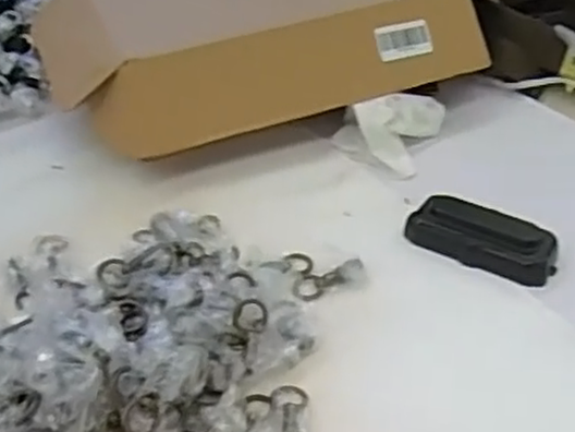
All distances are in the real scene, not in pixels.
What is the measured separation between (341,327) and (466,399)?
0.093 m

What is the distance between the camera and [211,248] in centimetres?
54.8

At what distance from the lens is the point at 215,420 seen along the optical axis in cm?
43.6

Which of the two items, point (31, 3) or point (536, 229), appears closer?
point (536, 229)

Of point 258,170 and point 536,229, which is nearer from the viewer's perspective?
point 536,229

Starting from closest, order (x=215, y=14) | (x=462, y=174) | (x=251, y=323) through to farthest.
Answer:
1. (x=251, y=323)
2. (x=462, y=174)
3. (x=215, y=14)

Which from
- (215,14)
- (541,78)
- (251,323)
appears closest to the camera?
(251,323)

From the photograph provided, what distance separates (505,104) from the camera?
730 mm

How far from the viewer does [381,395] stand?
461 mm

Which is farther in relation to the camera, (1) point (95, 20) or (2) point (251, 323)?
(1) point (95, 20)

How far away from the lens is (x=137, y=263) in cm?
53.1

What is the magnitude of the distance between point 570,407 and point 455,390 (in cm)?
6.7

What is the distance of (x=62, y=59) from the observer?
739 millimetres

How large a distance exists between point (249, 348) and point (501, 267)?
0.621 ft

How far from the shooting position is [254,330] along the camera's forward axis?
484 mm

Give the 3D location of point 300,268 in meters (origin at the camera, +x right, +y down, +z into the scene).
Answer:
(0.009, 0.038, 0.558)

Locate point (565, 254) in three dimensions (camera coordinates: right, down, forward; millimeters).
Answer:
(203, 28, 562)

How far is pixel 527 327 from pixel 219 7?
49.8 centimetres

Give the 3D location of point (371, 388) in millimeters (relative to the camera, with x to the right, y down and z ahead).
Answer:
(50, 103, 465)

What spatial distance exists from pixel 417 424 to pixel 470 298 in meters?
0.113

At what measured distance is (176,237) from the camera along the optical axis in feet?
1.795

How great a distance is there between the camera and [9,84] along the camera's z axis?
75.1 cm

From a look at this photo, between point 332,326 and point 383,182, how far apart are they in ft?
0.568
